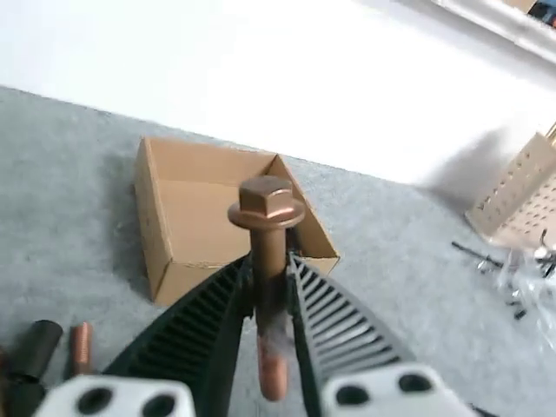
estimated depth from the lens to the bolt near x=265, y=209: 10.8 cm
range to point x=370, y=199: 56.1 cm
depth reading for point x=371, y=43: 47.2 cm
